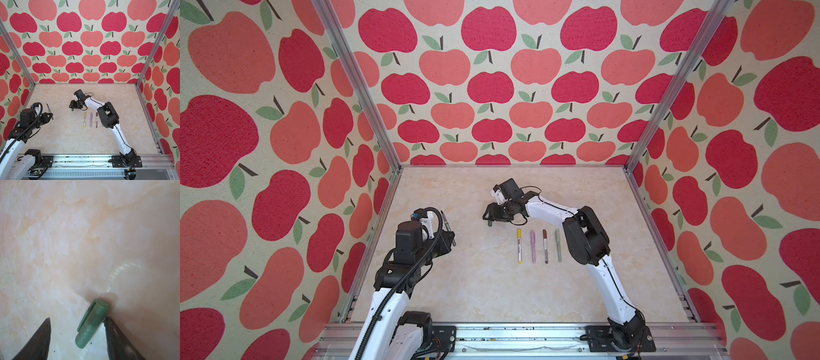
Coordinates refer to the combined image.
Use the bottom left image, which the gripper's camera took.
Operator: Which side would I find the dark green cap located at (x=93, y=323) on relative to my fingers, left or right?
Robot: Going by the photo, right.
